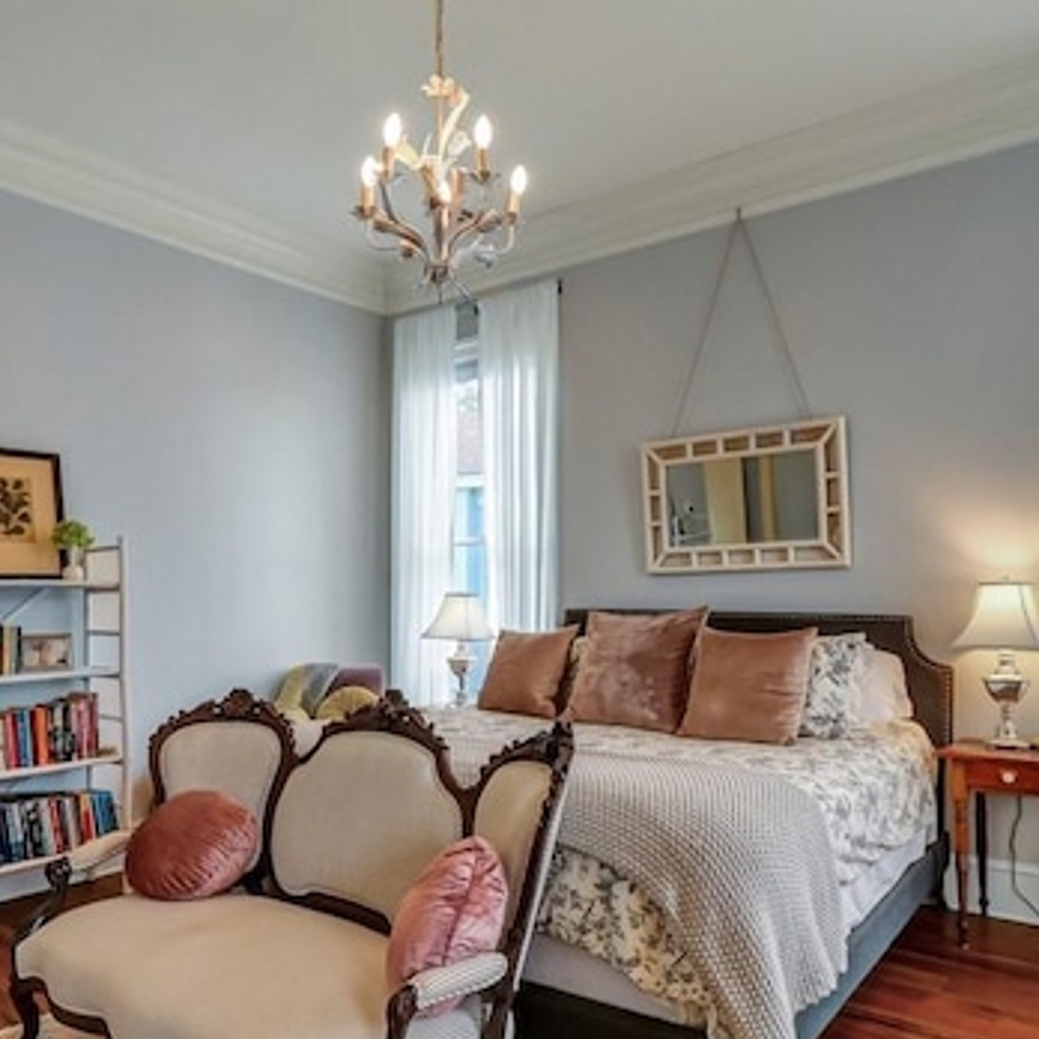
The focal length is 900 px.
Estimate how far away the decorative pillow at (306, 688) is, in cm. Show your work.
Edge pixels: (320, 662), (286, 713)
Real span ≈ 33.7 cm
Span in the image = √((320 − 286)² + (713 − 662)²) = 61 px
Depth = focal length × real span / span in the image = 900 × 33.7 / 61 = 497.2 cm
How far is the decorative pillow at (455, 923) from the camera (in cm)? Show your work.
Edge pixels: (484, 839), (393, 990)
Real span ≈ 37.0 cm
Span in the image = √((484 − 393)² + (990 − 839)²) = 176 px
Depth = focal length × real span / span in the image = 900 × 37.0 / 176 = 189.2 cm
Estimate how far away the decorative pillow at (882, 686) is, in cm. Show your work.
Edge pixels: (872, 645), (872, 729)
Real span ≈ 35.0 cm
Span in the image = 729 − 645 = 84 px
Depth = focal length × real span / span in the image = 900 × 35.0 / 84 = 375.0 cm
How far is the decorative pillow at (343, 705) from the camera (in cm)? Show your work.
Edge pixels: (315, 718), (373, 690)
Real span ≈ 31.5 cm
Span in the image = √((373 − 315)² + (718 − 690)²) = 64 px
Depth = focal length × real span / span in the image = 900 × 31.5 / 64 = 443.0 cm
